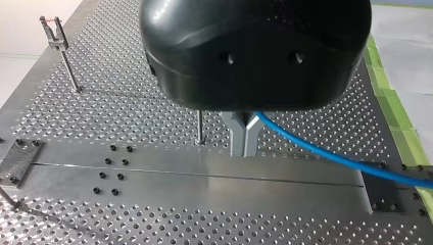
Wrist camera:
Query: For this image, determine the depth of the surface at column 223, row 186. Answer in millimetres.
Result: The camera is 525 millimetres from the surface at column 223, row 186.
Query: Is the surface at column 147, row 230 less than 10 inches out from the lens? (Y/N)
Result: N
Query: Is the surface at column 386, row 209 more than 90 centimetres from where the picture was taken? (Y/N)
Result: N
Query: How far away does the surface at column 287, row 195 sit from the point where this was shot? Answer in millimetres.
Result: The surface at column 287, row 195 sits about 518 millimetres away.
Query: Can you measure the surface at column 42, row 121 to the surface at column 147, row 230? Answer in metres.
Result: roughly 0.328 metres
